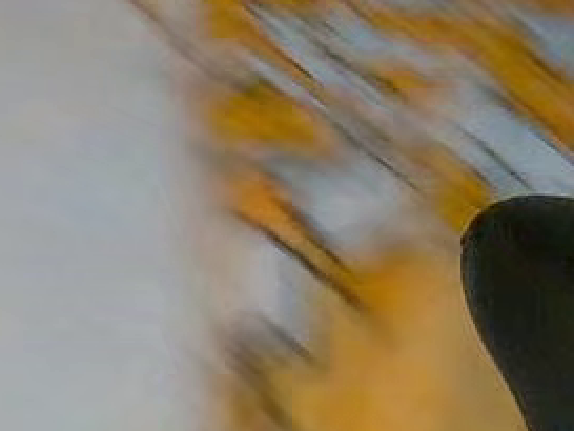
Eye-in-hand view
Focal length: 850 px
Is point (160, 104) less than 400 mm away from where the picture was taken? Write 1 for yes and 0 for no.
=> 0
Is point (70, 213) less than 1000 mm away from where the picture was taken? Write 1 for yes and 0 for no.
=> 1
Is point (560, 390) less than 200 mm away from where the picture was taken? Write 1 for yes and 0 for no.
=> 1
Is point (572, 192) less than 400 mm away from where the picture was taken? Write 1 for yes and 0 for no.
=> 0
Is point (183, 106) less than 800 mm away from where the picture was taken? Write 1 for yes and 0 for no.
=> 1
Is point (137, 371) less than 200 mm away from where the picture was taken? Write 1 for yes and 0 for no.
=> 0
